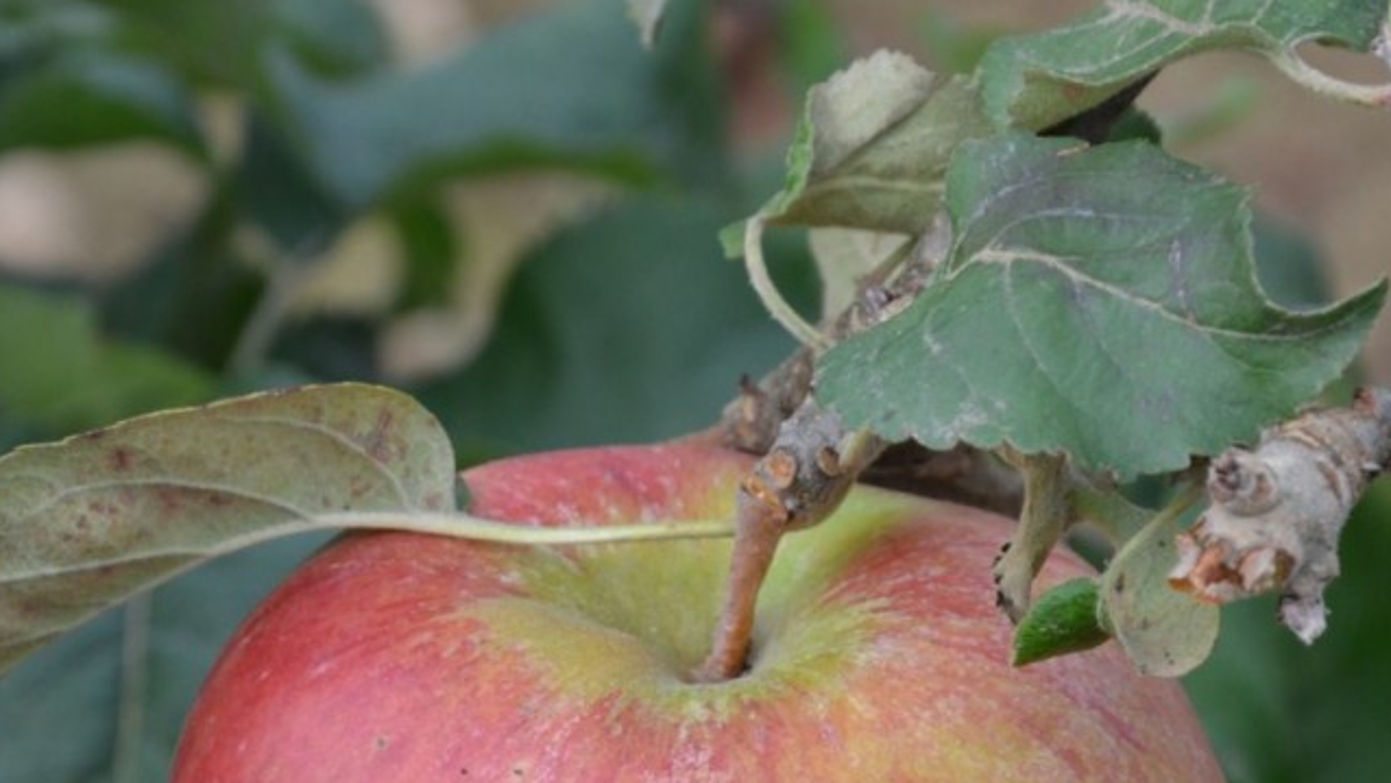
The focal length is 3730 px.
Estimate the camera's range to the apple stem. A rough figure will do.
Approximately 11in.
